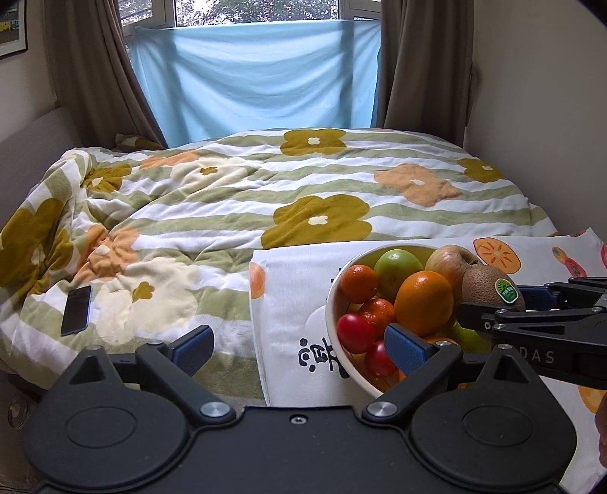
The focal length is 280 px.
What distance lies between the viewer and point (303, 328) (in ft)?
0.895

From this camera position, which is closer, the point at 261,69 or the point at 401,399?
the point at 401,399

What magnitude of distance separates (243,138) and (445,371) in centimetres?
121.1

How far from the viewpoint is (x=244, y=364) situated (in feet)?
1.427

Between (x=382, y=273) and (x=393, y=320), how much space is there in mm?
51

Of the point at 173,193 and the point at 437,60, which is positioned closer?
the point at 173,193

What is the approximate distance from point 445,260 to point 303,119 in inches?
55.55

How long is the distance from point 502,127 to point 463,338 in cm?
136.2

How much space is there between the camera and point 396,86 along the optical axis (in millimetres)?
1176

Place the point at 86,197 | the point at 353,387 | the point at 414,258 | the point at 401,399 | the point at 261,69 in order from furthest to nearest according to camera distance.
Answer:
the point at 261,69, the point at 86,197, the point at 414,258, the point at 353,387, the point at 401,399

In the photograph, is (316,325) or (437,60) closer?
(316,325)

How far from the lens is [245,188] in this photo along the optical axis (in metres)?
0.859

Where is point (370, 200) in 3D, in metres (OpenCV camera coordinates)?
(0.201, -0.177, 0.768)

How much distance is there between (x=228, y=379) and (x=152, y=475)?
0.416 metres

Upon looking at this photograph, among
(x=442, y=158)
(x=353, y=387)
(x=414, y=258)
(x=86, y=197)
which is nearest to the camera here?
(x=353, y=387)

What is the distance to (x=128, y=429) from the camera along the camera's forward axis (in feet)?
0.155

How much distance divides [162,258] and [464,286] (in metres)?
0.638

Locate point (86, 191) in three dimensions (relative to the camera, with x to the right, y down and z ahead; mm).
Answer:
(-723, -246, 742)

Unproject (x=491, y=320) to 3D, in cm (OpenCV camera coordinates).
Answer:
(11.5, 3.4, 13.8)

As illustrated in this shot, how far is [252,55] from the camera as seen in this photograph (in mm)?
1140

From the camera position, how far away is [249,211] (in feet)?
2.510

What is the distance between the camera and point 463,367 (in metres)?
0.085

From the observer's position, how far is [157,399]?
0.198ft
